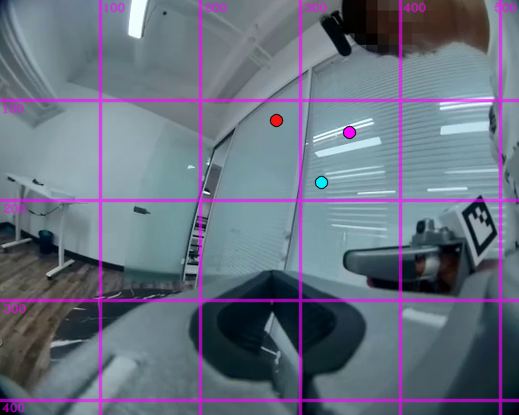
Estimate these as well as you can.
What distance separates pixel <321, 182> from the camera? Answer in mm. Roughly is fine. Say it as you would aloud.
Five hundred seventy-nine millimetres.
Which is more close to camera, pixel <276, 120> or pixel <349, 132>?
Pixel <349, 132>.
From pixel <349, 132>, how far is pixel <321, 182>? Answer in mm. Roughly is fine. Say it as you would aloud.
Two hundred fifty-four millimetres.
